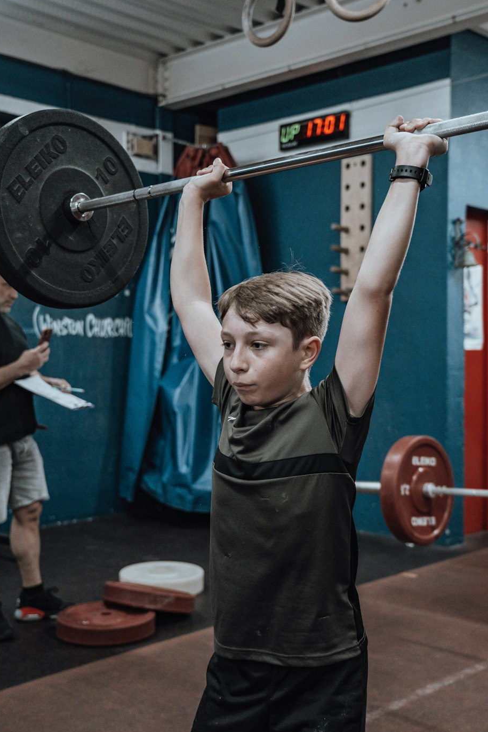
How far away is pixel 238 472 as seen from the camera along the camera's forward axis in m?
1.04

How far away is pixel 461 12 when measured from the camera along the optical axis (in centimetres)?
316

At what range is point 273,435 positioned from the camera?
1.04 m

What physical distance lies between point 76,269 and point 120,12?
2670mm

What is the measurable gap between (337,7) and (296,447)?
5.43ft

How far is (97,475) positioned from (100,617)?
1697 millimetres

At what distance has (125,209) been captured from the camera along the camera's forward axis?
1585 mm

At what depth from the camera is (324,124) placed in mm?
3790

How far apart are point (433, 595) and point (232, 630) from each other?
2.05m

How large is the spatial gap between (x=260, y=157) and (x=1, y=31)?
1.40 meters

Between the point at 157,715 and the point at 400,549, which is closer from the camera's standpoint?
the point at 157,715

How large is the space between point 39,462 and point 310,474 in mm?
1770

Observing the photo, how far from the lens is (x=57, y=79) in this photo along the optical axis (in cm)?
389

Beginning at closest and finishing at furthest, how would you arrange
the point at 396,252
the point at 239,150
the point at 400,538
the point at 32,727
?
the point at 396,252, the point at 32,727, the point at 400,538, the point at 239,150

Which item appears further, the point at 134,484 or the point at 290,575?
the point at 134,484

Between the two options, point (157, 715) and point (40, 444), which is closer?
point (157, 715)

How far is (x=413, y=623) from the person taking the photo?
8.43 ft

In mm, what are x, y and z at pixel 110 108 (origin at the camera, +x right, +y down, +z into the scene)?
(-712, -1374, 4103)

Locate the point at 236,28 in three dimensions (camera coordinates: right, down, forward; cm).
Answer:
(-4, -171, 388)

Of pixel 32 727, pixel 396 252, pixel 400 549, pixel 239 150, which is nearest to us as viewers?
pixel 396 252

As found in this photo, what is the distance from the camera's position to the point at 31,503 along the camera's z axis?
2.53m

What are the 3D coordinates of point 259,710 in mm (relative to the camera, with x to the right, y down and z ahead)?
(20, 453, 1005)

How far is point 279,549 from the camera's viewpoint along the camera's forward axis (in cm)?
101
